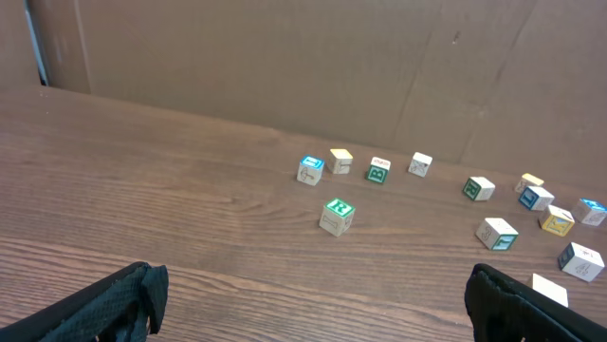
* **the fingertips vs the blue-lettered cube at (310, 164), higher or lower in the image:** lower
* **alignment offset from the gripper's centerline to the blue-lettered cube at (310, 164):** 0.4 in right, 4.6 in down
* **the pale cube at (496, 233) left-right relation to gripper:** right
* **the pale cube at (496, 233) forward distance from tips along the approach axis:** 9.7 in
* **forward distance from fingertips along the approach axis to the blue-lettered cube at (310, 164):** 13.3 in
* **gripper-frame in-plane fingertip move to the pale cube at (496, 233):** 9.7 in right, 6.7 in down
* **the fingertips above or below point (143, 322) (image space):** above
